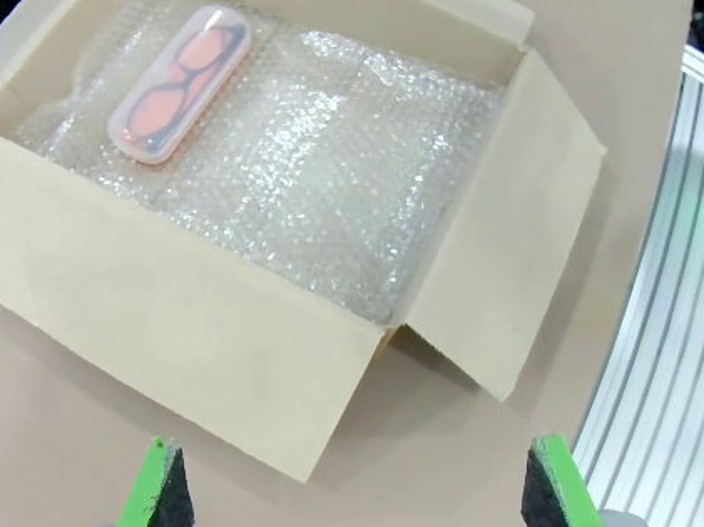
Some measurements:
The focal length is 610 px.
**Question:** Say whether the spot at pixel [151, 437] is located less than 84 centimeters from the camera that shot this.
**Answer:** Yep.

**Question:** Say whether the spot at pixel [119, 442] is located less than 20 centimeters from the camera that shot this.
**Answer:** Nope.

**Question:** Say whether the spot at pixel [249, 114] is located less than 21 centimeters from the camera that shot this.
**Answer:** Nope.

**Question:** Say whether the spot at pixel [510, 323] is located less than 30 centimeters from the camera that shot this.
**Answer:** Nope.

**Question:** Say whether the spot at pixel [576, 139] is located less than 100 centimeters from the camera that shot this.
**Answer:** Yep.

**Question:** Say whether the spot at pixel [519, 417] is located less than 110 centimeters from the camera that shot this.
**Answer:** Yep.

